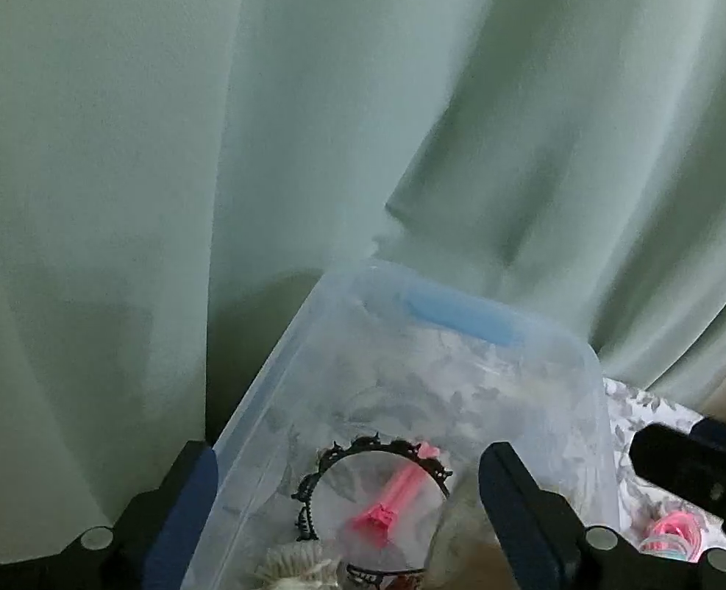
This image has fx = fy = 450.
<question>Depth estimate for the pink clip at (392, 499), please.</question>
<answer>Looks like 34.4cm.</answer>
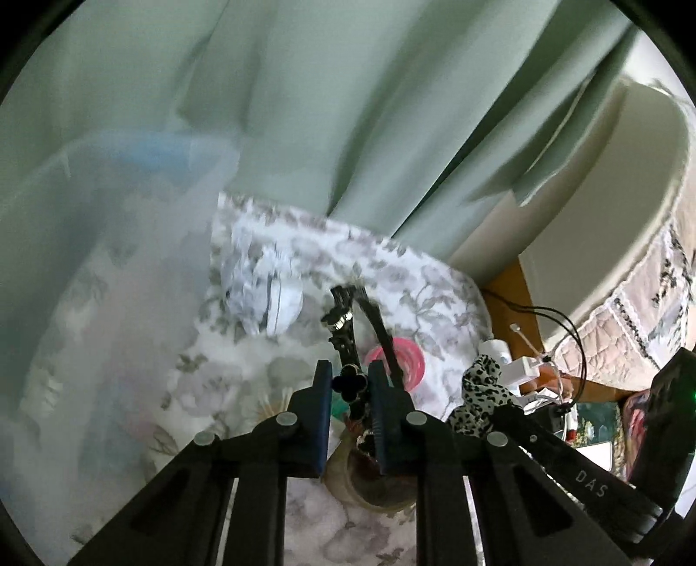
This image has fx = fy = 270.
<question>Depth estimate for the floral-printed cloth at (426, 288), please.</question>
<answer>Looks like 40.9cm.</answer>
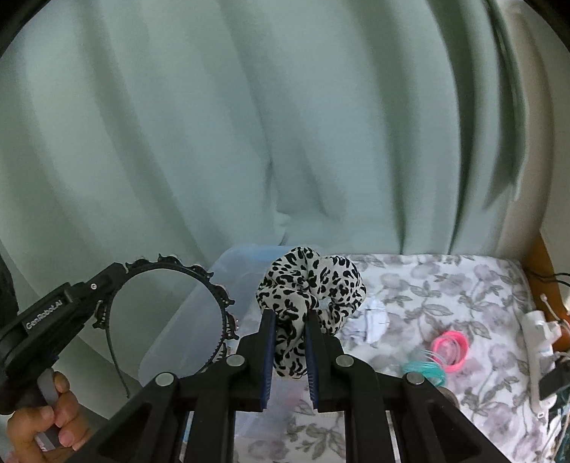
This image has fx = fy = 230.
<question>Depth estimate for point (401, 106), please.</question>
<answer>Looks like 27.1cm.</answer>
